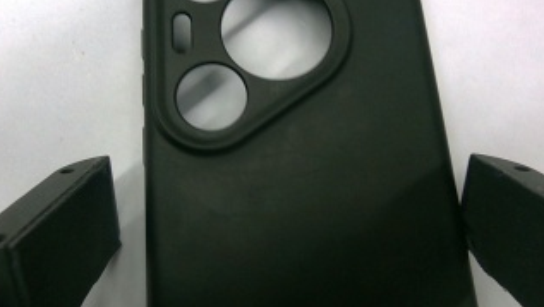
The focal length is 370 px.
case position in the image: (297,110)
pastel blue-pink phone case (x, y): pastel blue-pink phone case not found
